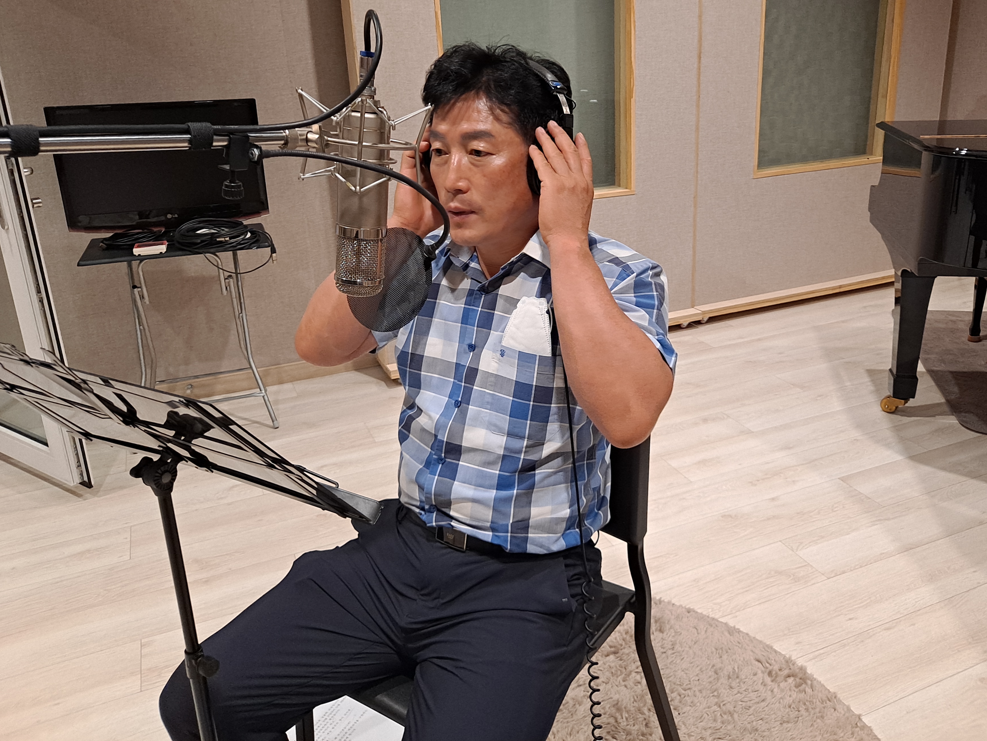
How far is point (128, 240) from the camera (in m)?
2.786
